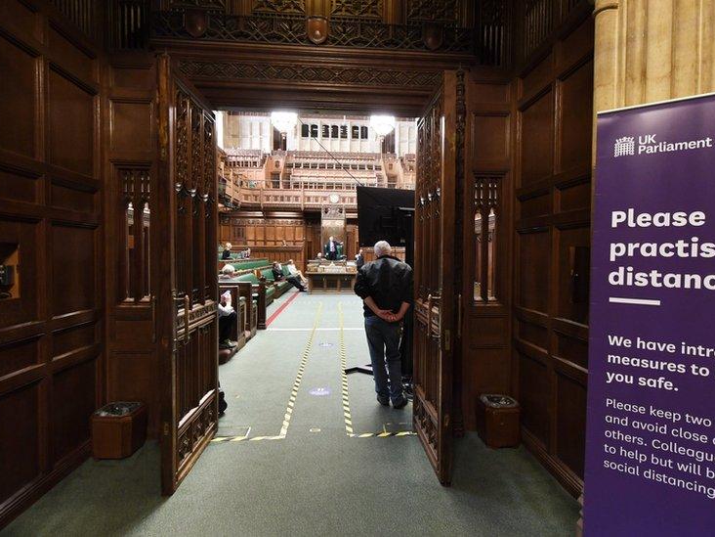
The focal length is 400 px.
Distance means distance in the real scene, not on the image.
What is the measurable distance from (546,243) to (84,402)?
3.36 metres

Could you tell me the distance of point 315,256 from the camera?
18.1 m

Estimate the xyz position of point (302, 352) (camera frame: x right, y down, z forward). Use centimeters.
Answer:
(-79, 121, 571)

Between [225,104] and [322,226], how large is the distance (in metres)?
13.6

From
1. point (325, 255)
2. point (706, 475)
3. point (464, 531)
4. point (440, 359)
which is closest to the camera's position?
point (706, 475)

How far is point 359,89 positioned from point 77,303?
2.53 meters

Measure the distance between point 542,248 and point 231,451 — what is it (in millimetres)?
2656

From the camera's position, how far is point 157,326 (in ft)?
7.73

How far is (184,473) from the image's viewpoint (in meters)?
2.57

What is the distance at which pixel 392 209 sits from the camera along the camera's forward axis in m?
4.40

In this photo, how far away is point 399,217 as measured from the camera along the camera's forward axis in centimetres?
437

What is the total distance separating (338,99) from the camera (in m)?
3.17

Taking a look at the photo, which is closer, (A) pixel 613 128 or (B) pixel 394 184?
(A) pixel 613 128

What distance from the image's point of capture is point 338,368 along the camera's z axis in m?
4.97

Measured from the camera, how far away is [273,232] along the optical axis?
57.3 ft

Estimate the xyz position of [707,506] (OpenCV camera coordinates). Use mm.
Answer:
(1052, 712, 1160)

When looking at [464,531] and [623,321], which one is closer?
[623,321]

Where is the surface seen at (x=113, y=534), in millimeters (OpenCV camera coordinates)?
(-1250, 1367, 2069)

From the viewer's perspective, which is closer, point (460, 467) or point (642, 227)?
point (642, 227)

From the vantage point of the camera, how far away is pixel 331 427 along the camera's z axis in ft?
10.9

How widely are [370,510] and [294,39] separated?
10.6 ft

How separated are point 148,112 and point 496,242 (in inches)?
110

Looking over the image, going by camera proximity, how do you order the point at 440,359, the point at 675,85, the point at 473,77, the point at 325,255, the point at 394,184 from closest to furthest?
1. the point at 675,85
2. the point at 440,359
3. the point at 473,77
4. the point at 325,255
5. the point at 394,184
